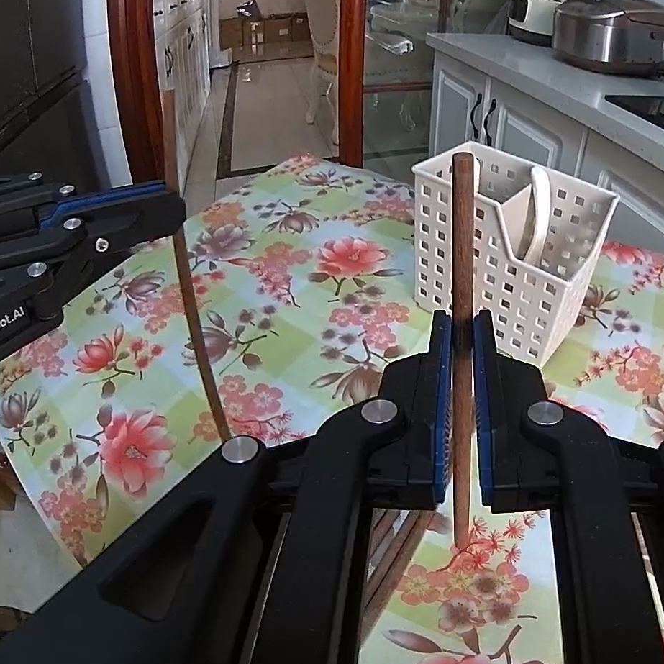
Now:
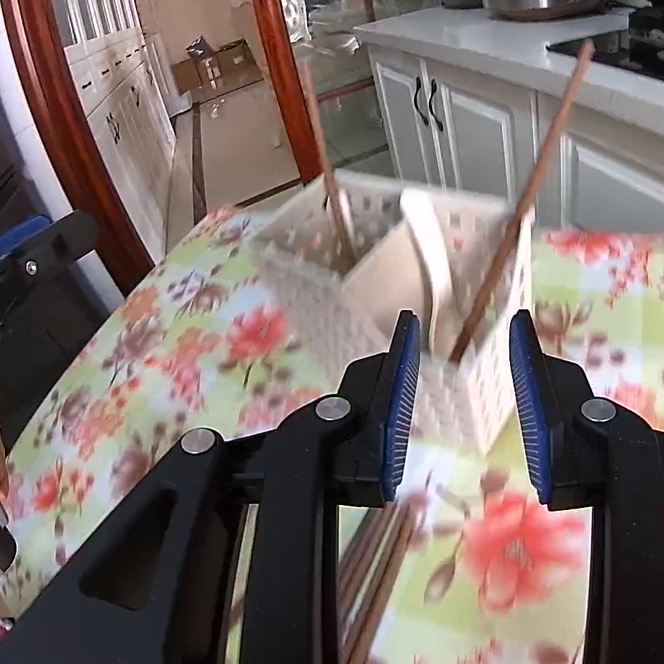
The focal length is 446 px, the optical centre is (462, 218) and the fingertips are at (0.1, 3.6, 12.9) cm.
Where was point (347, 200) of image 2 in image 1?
[479, 164]
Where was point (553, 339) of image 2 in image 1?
[590, 307]
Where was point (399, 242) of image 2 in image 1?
[522, 198]
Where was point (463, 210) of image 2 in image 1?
[570, 188]
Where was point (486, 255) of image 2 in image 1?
[576, 223]
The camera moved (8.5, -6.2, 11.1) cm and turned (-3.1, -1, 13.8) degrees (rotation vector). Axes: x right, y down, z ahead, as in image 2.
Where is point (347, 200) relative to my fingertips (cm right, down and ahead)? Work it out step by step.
Same point in image 1: (479, 164)
Lens distortion: small
Without the rotation = (479, 164) rotated by (3.1, 1, -13.8) degrees = (470, 136)
Parallax in x = 470 - 347 = 123 px
Pixels from centre = 470 - 462 = 8 px
Depth = (focal length · move right - pixels from centre · move ahead) / parallax = (446 · 8.5 - 8 · 11.1) / 123 = (3791 - 88.8) / 123 = 3702.2 / 123 = 30.1 cm
Right of the camera = (x - centre x) · depth / focal length = (347 - 462) · 30.1 / 446 = -7.8 cm
Down from the camera = (y - centre y) · depth / focal length = (200 - 218) · 30.1 / 446 = -1.2 cm
From the fingertips = (right, down, depth) - fingertips = (-7.8, -1.2, 30.1) - (0.1, 3.6, 12.9) = (-7.9, -4.8, 17.2) cm
Between the fingers? no
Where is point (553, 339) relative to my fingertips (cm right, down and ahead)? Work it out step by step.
Same point in image 1: (590, 307)
Lens distortion: small
Without the rotation = (590, 307) rotated by (3.1, 1, -13.8) degrees = (612, 249)
Parallax in y = 249 - 339 = -90 px
Pixels from centre = 249 - 218 = 31 px
Depth = (focal length · move down - pixels from centre · move ahead) / parallax = (446 · (-6.2) - 31 · 11.1) / (-90) = (-2765.2 - 344.1) / (-90) = -3109.3 / (-90) = 34.5 cm
Right of the camera ≈ 7.4 cm
Down from the camera ≈ 9.8 cm
From the fingertips = (right, down, depth) - fingertips = (7.4, 9.8, 34.5) - (0.1, 3.6, 12.9) = (7.3, 6.2, 21.6) cm
Between the fingers? no
